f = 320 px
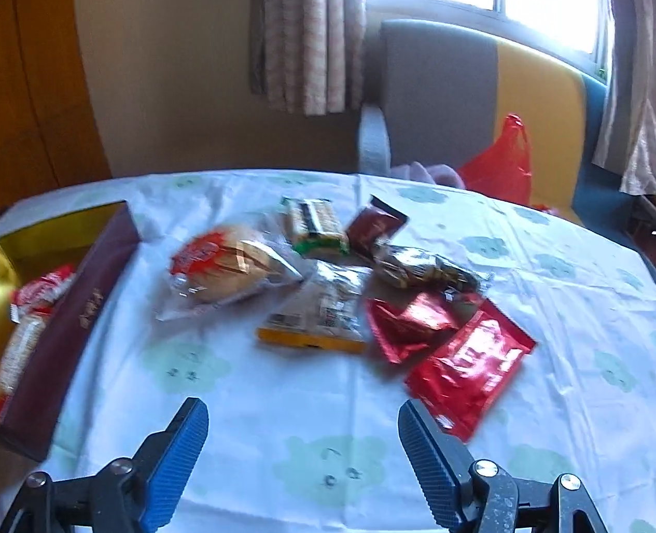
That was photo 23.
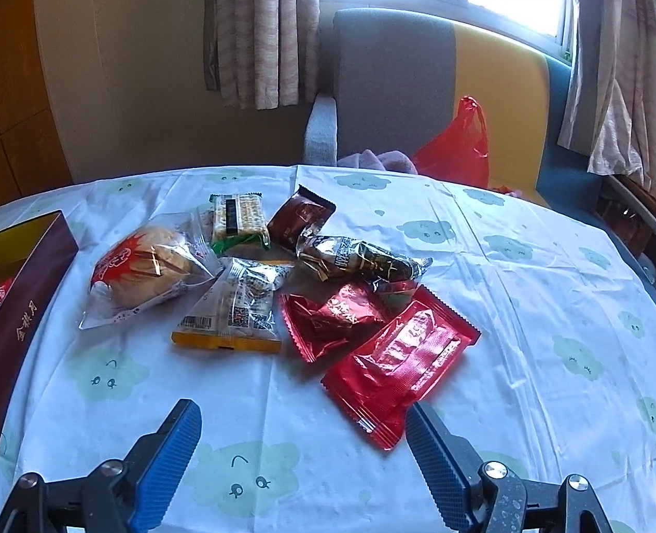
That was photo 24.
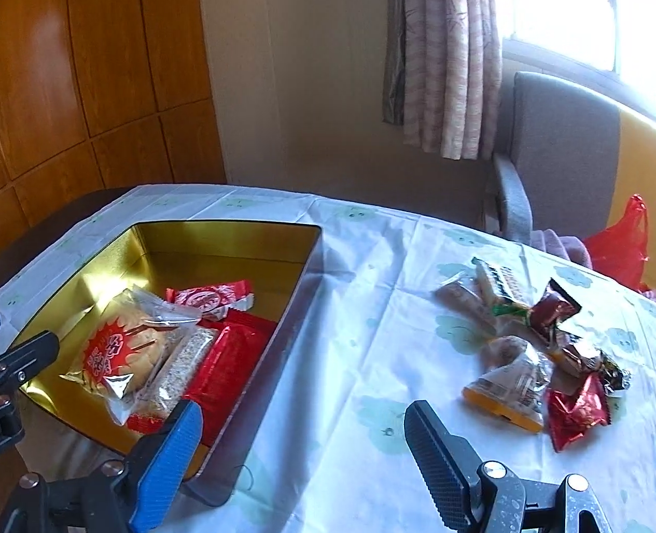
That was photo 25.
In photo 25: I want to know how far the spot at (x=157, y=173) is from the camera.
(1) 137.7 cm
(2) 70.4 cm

1

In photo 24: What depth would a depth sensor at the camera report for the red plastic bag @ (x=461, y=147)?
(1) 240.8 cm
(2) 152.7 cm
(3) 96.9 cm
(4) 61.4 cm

4

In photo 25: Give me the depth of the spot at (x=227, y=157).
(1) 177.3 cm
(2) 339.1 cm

1

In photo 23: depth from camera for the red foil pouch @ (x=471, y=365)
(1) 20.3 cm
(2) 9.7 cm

1

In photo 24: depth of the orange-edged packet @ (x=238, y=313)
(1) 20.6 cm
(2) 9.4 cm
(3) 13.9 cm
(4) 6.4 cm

1

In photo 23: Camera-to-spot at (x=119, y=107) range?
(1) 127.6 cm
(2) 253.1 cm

1

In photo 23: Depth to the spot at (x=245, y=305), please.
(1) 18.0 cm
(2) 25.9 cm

2

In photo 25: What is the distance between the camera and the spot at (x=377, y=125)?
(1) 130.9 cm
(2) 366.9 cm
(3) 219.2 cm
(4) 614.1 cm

1

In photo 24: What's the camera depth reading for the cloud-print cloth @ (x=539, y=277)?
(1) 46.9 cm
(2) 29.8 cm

2

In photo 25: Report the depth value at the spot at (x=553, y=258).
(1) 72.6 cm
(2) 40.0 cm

2

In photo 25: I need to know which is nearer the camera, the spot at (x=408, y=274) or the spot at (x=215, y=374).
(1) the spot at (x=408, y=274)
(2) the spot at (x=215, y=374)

2

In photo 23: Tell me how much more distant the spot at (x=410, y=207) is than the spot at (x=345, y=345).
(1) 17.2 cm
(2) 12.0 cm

1

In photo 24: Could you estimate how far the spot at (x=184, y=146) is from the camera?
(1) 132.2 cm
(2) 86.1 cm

1

